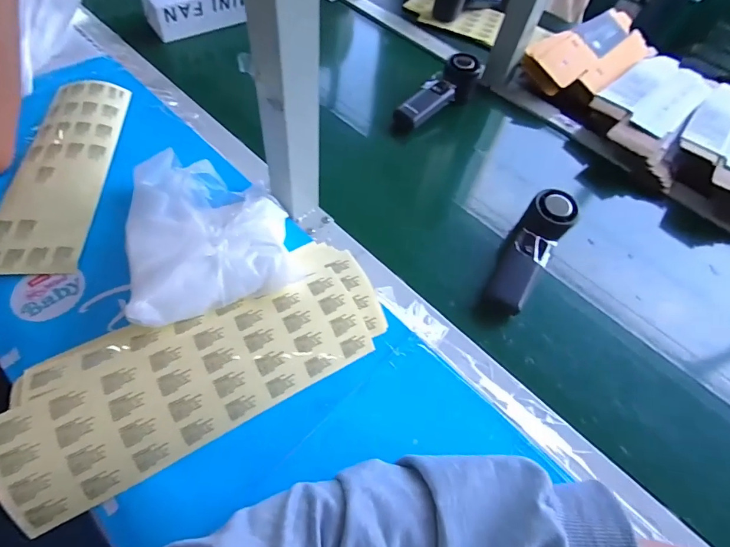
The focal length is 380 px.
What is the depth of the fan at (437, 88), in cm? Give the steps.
Edge pixels: (396, 133), (476, 57)
Physical size ≈ 17.1 cm
Apparent size = √((476 - 396)² + (133 - 57)²) = 110 px
Depth = focal length × physical size / apparent size = 380 × 17.1 / 110 = 59.1 cm
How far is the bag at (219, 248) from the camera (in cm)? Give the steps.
Edge pixels: (168, 148), (168, 325)
Physical size ≈ 18.2 cm
Apparent size = 325 - 148 = 177 px
Depth = focal length × physical size / apparent size = 380 × 18.2 / 177 = 39.1 cm
